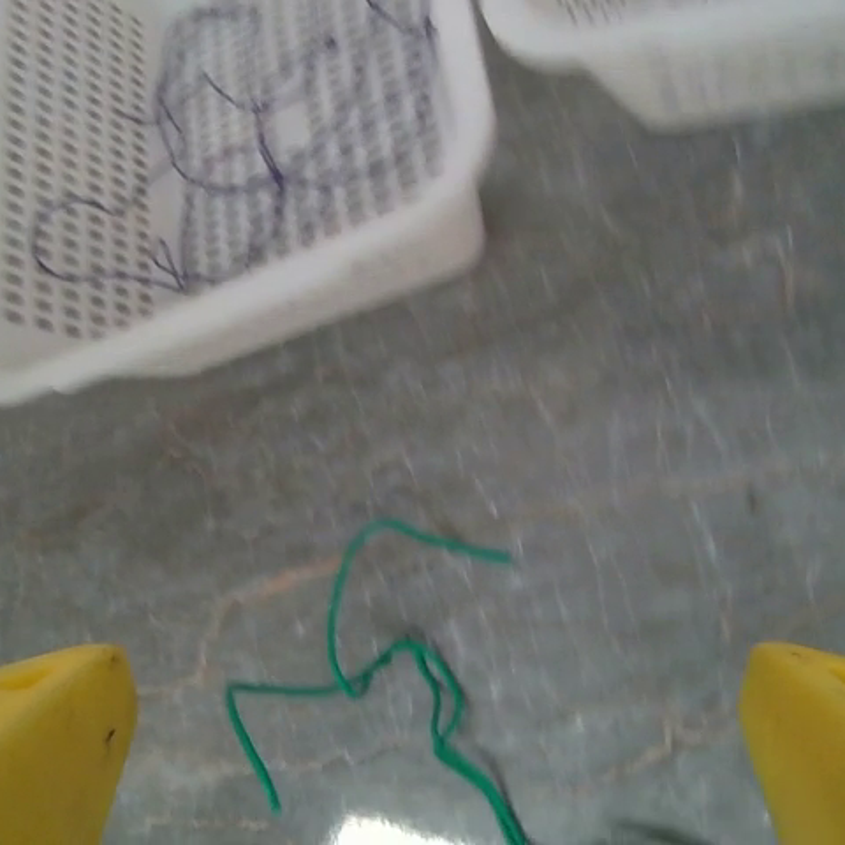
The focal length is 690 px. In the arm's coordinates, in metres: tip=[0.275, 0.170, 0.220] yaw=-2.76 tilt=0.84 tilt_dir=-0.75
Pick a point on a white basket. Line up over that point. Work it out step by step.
White basket: at (205, 180)
Where the gripper would land: (652, 637)
Offset right in the picture ≈ -0.235 m
Offset up in the picture ≈ 0.259 m
Picture right, in the arm's axes = (cos(yaw), sin(yaw)) = (cos(-2.76), sin(-2.76)) = (-0.928, -0.372)
Picture up, in the arm's axes = (-sin(yaw), cos(yaw)) = (0.372, -0.928)
Move = offset right × picture right + offset up × picture up = -0.235 × (-0.928, -0.372) + 0.259 × (0.372, -0.928) = (0.314, -0.153) m
New position = tip + move = (0.275, 0.170) + (0.314, -0.153) = (0.589, 0.017) m
Distance to move = √(0.314² + (-0.153)²) = 0.349 m
Already lined up (within 0.02 m)? 0.349 ≥ 0.02, so no
